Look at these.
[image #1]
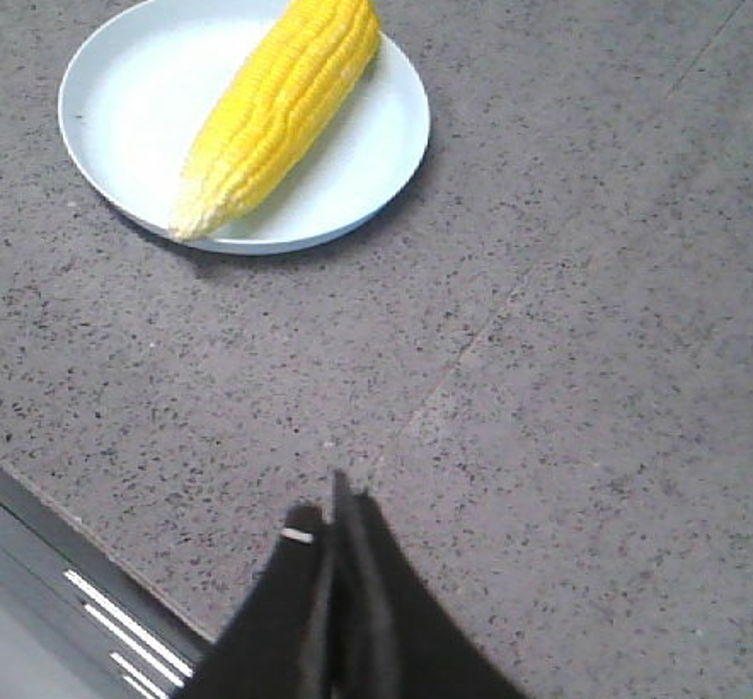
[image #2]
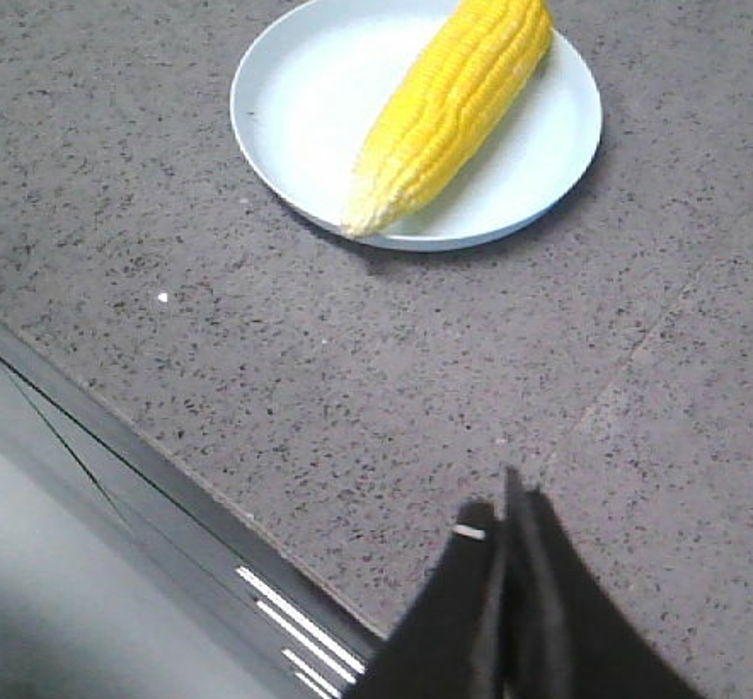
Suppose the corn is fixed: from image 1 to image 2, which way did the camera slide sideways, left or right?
Left
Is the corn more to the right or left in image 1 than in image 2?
Left
